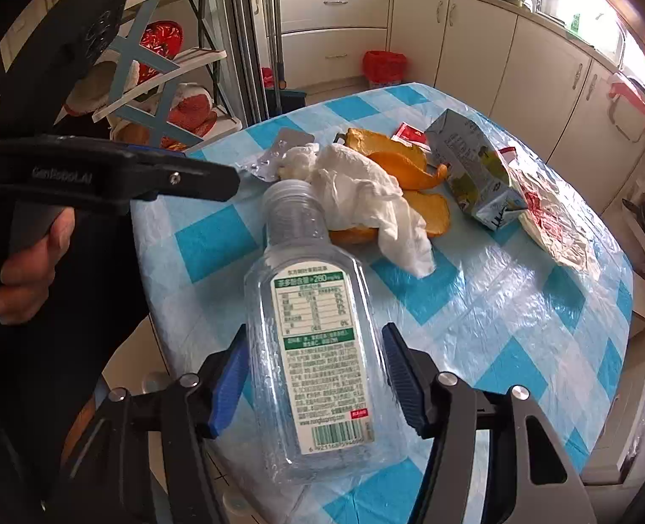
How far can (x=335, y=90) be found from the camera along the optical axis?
1.26 metres

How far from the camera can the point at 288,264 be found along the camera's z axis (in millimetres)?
104

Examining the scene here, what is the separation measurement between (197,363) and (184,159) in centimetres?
11.8

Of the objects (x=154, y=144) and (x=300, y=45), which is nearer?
(x=154, y=144)

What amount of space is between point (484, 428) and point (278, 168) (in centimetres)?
24.1

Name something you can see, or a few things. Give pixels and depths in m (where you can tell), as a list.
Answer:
- crumpled tissue (361,194): 0.152 m
- orange peel (407,164): 0.185 m
- table (509,304): 0.161 m
- clear plastic bottle (314,342)
- crumpled plastic wrapper (551,219)

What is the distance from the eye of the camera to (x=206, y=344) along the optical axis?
0.480ft

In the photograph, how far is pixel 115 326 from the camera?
0.728ft

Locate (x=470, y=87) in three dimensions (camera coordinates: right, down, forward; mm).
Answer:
(753, -887, 942)

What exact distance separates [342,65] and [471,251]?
1443 millimetres

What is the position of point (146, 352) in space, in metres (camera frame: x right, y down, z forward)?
(-0.597, 0.307, 0.700)

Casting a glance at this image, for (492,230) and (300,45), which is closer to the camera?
(492,230)

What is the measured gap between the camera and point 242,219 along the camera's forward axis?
201mm

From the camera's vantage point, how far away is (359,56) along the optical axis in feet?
3.72

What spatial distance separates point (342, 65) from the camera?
114.2 centimetres

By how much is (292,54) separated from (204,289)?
1296mm

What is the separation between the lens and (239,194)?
21.7 cm
